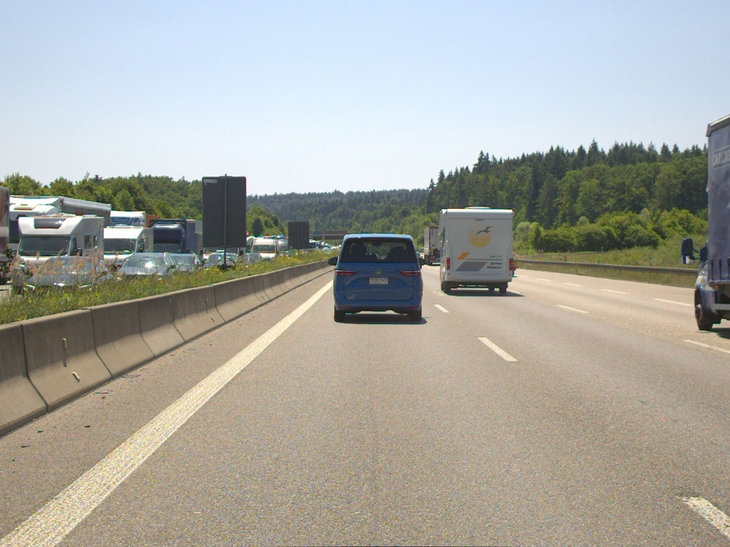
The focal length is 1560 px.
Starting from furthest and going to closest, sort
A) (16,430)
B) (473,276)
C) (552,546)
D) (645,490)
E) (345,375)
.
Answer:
(473,276) → (345,375) → (16,430) → (645,490) → (552,546)

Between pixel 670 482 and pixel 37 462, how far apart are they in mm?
4408

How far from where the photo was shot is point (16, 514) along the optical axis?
9.01 meters

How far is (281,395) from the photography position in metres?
16.1

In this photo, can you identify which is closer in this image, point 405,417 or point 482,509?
point 482,509

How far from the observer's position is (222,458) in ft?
37.5

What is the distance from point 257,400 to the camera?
51.3 ft

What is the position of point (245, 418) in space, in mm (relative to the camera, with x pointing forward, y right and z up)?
(13989, -1068, -1292)

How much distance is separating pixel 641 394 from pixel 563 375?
92.5 inches

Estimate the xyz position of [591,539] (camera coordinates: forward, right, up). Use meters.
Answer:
(8.36, 1.21, -1.41)

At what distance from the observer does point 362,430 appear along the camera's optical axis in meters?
13.2

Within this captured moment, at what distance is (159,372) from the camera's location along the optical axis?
19082mm

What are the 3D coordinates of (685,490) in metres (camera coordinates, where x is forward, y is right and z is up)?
(10.05, 2.06, -1.39)

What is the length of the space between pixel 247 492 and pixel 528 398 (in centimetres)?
687

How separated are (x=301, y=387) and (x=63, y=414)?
359cm

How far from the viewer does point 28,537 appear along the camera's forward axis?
825cm

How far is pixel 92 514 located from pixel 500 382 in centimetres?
966

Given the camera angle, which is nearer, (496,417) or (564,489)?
(564,489)

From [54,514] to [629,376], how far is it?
446 inches

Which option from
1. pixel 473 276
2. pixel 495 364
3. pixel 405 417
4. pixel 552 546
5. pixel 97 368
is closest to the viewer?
pixel 552 546

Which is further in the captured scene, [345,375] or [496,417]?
[345,375]

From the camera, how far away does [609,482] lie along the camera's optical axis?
33.9 ft

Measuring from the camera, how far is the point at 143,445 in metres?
12.1
